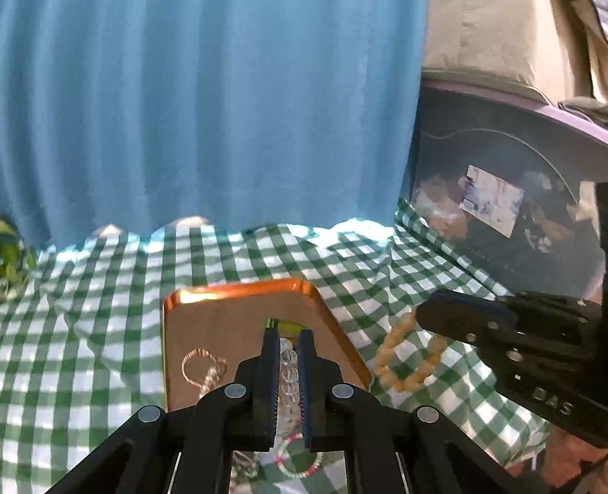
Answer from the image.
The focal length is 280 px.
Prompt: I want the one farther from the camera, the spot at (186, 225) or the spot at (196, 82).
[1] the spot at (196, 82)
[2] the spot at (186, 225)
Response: [2] the spot at (186, 225)

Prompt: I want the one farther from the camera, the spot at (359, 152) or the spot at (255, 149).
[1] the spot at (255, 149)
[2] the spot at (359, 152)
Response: [2] the spot at (359, 152)

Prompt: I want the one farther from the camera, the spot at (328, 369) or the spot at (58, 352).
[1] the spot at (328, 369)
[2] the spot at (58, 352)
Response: [2] the spot at (58, 352)

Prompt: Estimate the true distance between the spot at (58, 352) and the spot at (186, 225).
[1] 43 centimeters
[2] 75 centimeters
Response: [1] 43 centimeters

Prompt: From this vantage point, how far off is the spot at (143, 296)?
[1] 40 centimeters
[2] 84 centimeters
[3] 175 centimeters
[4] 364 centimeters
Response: [1] 40 centimeters

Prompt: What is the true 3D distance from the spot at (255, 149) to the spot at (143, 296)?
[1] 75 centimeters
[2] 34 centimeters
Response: [2] 34 centimeters

